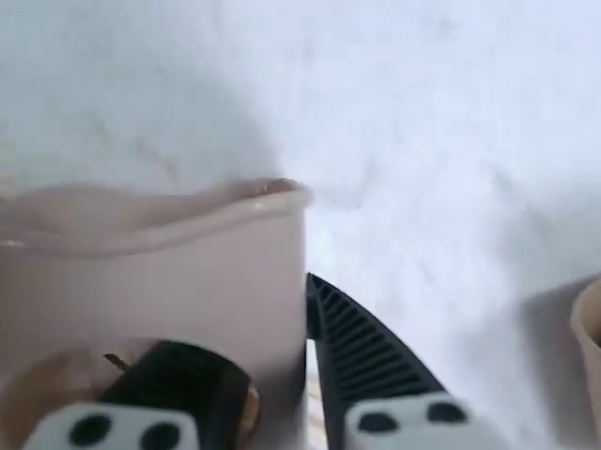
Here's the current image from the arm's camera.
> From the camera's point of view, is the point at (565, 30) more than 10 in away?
Nope.
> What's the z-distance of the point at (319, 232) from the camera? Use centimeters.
The camera is 15.8 cm from the point at (319, 232).
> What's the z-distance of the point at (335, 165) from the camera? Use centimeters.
Somewhere near 15.3 cm.
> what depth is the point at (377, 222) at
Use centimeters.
15.7 cm, roughly.
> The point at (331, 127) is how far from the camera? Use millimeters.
The point at (331, 127) sits about 150 mm away.
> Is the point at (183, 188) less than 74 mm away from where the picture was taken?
Nope.
